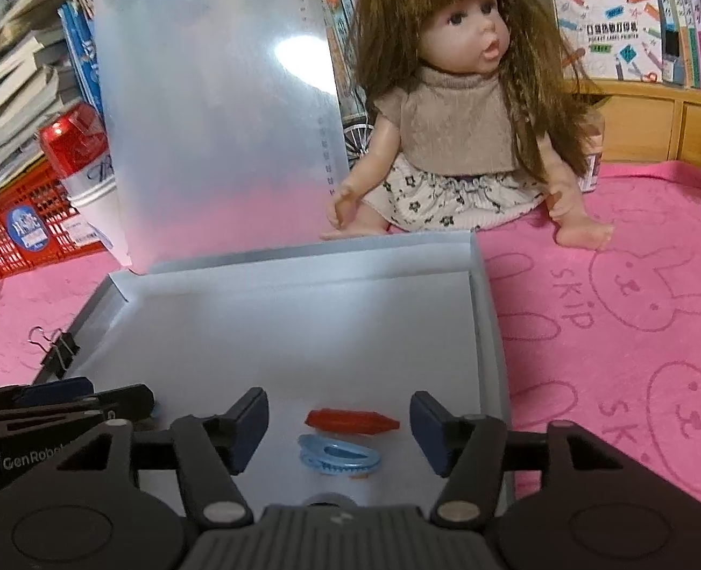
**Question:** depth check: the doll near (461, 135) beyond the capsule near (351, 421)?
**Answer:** Yes.

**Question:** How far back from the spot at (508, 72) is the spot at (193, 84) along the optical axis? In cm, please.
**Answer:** ~7.3 cm.

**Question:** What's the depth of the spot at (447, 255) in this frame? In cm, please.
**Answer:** ~25.1 cm.

